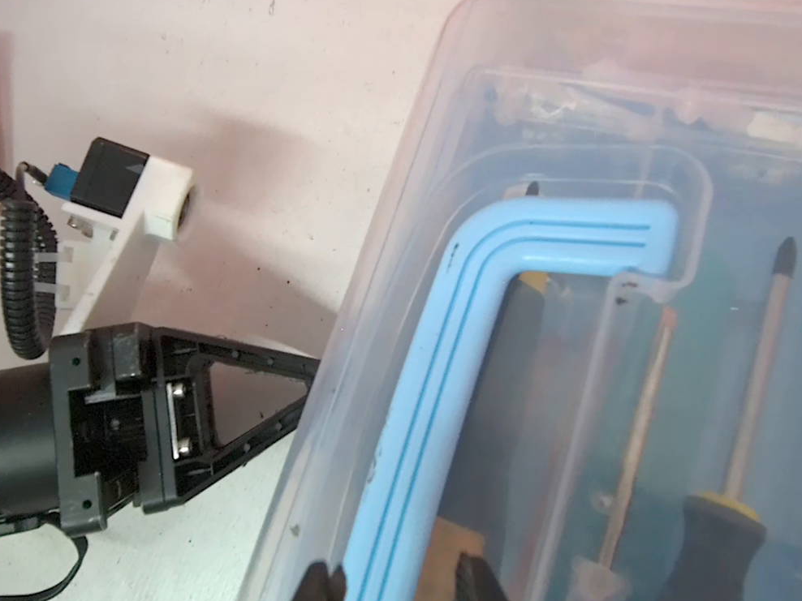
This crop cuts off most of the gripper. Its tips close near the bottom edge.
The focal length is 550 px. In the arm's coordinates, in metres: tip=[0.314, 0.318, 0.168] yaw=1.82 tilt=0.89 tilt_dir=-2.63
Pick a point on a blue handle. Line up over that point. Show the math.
Blue handle: at (480, 315)
Spot straight below the gripper: (490, 542)
Error right in the picture ≈ 0.015 m
Error up in the picture ≈ 0.058 m
Picture right, in the arm's axes = (cos(yaw), sin(yaw)) = (cos(1.82), sin(1.82)) = (-0.247, 0.969)
Picture up, in the arm's axes = (-sin(yaw), cos(yaw)) = (-0.969, -0.247)
Move = error right × picture right + error up × picture up = 0.015 × (-0.247, 0.969) + 0.058 × (-0.969, -0.247) = (-0.060, 0.000) m
New position = tip + move = (0.314, 0.318) + (-0.060, 0.000) = (0.254, 0.318) m
Distance to move = √((-0.060)² + 0.000²) = 0.060 m
Lined up to begin with (within 0.02 m)? 0.060 ≥ 0.02, so no
